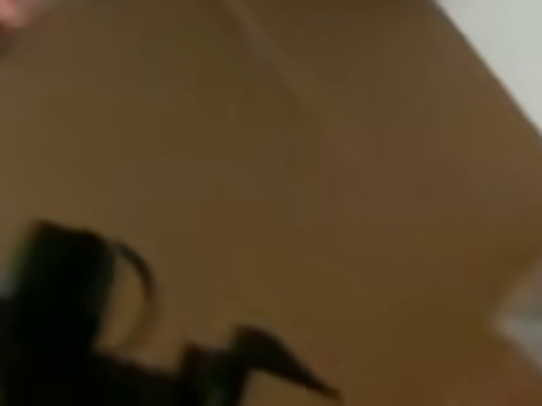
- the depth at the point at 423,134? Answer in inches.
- I'd say 44.7 in.
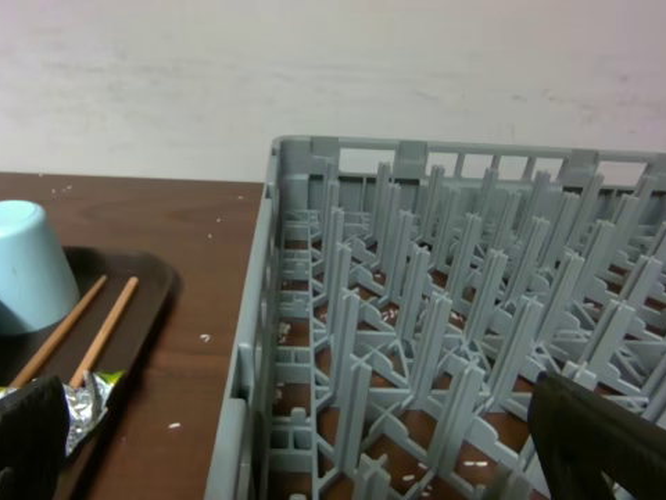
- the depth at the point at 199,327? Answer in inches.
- I'd say 13.7 in.
